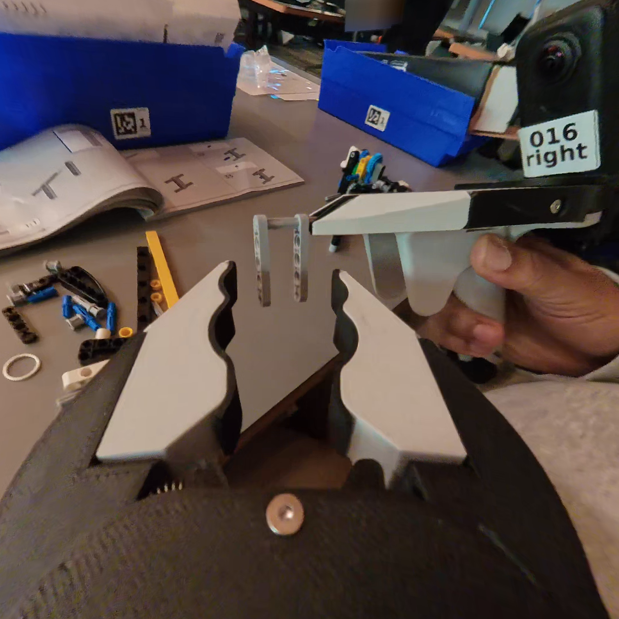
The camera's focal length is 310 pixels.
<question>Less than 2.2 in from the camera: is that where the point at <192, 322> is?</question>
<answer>no</answer>
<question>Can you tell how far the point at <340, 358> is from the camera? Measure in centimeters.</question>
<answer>roughly 23.3 cm</answer>
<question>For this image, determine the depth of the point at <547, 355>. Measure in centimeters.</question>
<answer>roughly 18.7 cm</answer>
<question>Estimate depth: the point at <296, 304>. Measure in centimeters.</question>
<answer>roughly 24.7 cm</answer>
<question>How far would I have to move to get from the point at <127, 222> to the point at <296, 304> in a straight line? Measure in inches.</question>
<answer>roughly 6.5 in</answer>
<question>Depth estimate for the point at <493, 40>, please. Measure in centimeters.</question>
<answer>roughly 163.0 cm</answer>
